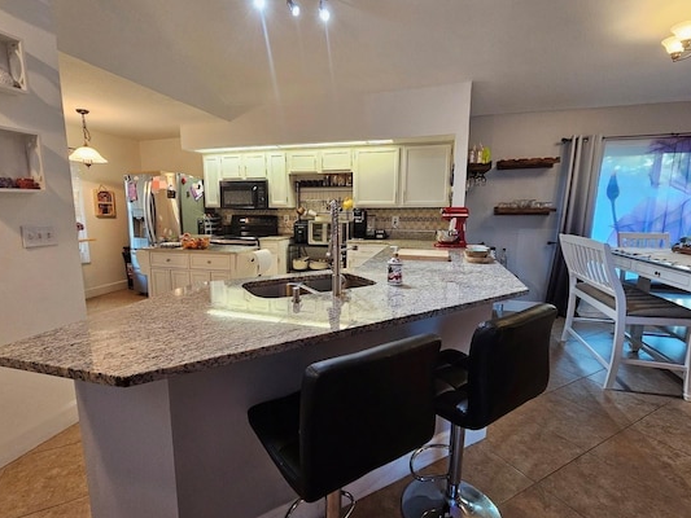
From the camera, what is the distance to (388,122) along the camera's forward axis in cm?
385

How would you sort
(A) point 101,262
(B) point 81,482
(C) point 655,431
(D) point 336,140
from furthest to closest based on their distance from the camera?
(A) point 101,262 → (D) point 336,140 → (C) point 655,431 → (B) point 81,482

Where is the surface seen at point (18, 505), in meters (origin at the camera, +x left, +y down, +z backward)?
(1.46, 1.10, -1.44)

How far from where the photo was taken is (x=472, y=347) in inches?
43.2

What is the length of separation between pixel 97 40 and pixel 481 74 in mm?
3410

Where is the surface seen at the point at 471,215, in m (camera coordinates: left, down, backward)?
(-1.61, -0.56, -4.51)

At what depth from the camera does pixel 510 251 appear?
450cm

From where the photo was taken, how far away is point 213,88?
12.8 ft

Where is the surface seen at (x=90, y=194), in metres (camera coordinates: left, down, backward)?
(3.73, -0.93, -4.76)

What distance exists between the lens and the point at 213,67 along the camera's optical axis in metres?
3.53

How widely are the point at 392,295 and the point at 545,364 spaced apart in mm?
613

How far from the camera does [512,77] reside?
11.5 ft

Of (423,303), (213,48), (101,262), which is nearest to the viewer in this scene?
(423,303)

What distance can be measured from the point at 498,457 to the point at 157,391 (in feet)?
5.79

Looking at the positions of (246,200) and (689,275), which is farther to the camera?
(246,200)

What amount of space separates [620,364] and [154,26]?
4866mm

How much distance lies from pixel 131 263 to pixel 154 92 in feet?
9.29

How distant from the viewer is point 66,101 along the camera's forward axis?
333cm

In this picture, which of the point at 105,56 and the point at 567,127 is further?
the point at 567,127

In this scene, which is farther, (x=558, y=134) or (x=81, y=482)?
(x=558, y=134)

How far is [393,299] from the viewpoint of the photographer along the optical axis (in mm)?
1375

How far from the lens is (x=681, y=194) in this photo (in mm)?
4000

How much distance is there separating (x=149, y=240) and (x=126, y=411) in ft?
13.3
